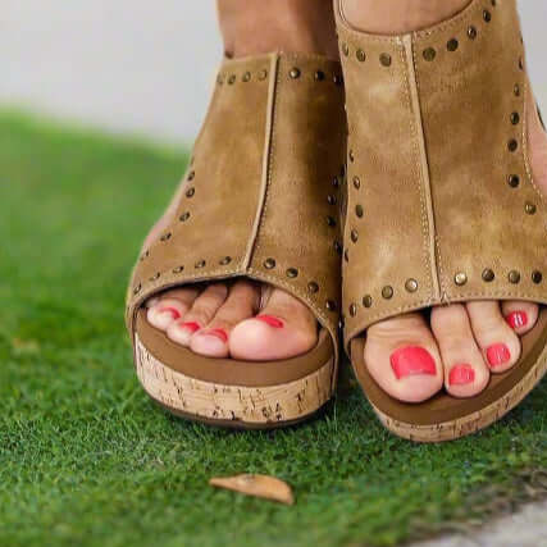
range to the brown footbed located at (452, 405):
42.9 in
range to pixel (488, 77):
44.3 in
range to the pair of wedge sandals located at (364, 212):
44.6 in
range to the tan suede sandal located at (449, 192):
44.1 in
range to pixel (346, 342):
44.7 in
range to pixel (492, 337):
43.5 in
